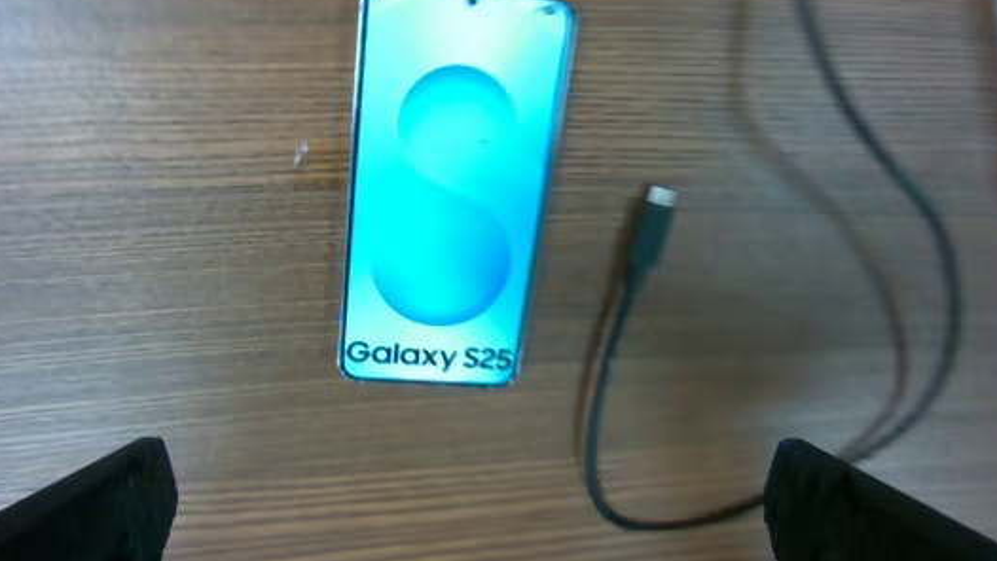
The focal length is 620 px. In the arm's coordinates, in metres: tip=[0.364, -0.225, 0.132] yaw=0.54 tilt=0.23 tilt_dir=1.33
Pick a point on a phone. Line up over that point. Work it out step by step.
Phone: pixel (465, 44)
Where the gripper would land: (413, 242)
Offset right in the picture ≈ 0.019 m
Offset up in the picture ≈ 0.068 m
Picture right, in the arm's axes = (cos(yaw), sin(yaw)) = (cos(0.54), sin(0.54)) = (0.858, 0.514)
Picture up, in the arm's axes = (-sin(yaw), cos(yaw)) = (-0.514, 0.858)
Move = offset right · picture right + offset up · picture up = 0.019 · (0.858, 0.514) + 0.068 · (-0.514, 0.858) = (-0.019, 0.068) m
New position = tip + move = (0.364, -0.225) + (-0.019, 0.068) = (0.345, -0.157) m
Length of the move = √((-0.019)² + 0.068²) = 0.071 m
Lined up before the move (within 0.02 m)? 0.071 ≥ 0.02, so no
